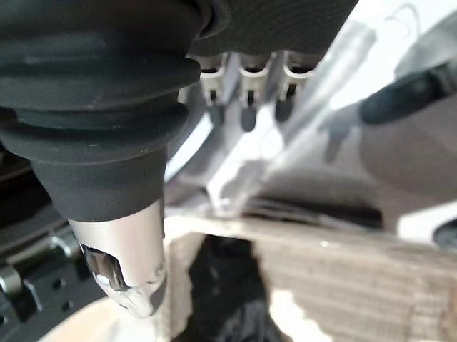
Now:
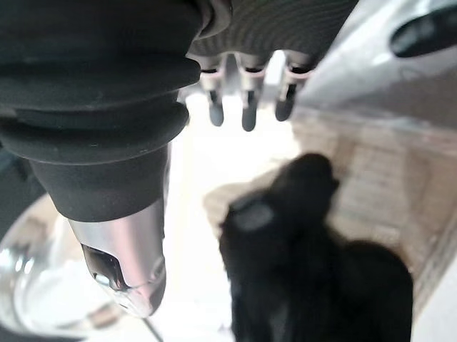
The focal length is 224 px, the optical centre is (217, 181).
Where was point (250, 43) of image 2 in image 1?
on the gripper
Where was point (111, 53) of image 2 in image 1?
on the gripper
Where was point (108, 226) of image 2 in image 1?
on the gripper
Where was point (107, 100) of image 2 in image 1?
on the gripper
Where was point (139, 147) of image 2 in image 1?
on the gripper
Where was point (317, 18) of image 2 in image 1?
on the gripper
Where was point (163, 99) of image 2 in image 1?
on the gripper
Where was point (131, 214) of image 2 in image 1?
on the gripper
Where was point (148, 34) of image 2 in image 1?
on the gripper
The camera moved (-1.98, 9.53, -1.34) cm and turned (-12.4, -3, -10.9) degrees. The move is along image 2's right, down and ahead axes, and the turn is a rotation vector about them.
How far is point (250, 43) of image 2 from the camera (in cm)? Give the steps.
Same point in image 1: it moves with the camera, so can't triangulate
Depth ≈ 9.6 cm
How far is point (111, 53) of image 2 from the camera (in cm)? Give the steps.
Same point in image 1: it moves with the camera, so can't triangulate
Depth ≈ 4.8 cm
